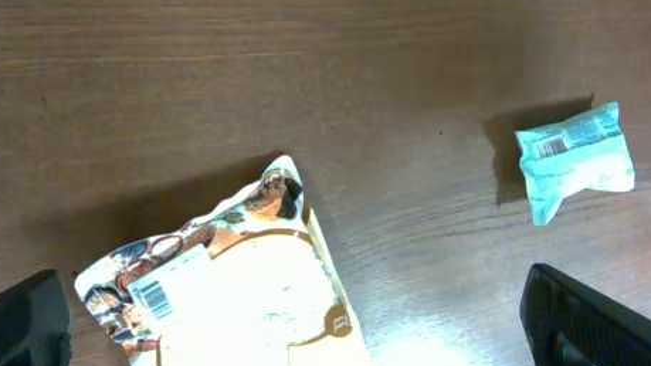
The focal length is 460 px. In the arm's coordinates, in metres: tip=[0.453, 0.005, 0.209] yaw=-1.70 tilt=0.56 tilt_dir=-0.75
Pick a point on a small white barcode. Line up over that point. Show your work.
Small white barcode: pixel (152, 297)
Where the gripper would land: (181, 177)
Error right in the picture ≈ -0.020 m
Error up in the picture ≈ -0.067 m
Picture right, in the arm's axes = (cos(yaw), sin(yaw)) = (cos(-1.70), sin(-1.70)) = (-0.129, -0.992)
Picture up, in the arm's axes = (-sin(yaw), cos(yaw)) = (0.992, -0.129)
Move = error right × picture right + error up × picture up = -0.020 × (-0.129, -0.992) + (-0.067) × (0.992, -0.129) = (-0.064, 0.028) m
Goal = tip + move = (0.453, 0.005) + (-0.064, 0.028) = (0.389, 0.033) m
Length of the move = √((-0.064)² + 0.028²) = 0.070 m
Lined up before the move (within 0.02 m)? 0.070 ≥ 0.02, so no
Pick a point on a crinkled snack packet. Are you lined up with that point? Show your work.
Crinkled snack packet: pixel (216, 298)
Where the gripper would land: (181, 177)
Error right in the picture ≈ 0.019 m
Error up in the picture ≈ -0.074 m
Picture right, in the arm's axes = (cos(yaw), sin(yaw)) = (cos(-1.70), sin(-1.70)) = (-0.129, -0.992)
Picture up, in the arm's axes = (-sin(yaw), cos(yaw)) = (0.992, -0.129)
Move = error right × picture right + error up × picture up = 0.019 × (-0.129, -0.992) + (-0.074) × (0.992, -0.129) = (-0.076, -0.009) m
Goal = tip + move = (0.453, 0.005) + (-0.076, -0.009) = (0.377, -0.004) m
Length of the move = √((-0.076)² + (-0.009)²) = 0.077 m
Lined up (within 0.02 m)? 0.077 ≥ 0.02, so no
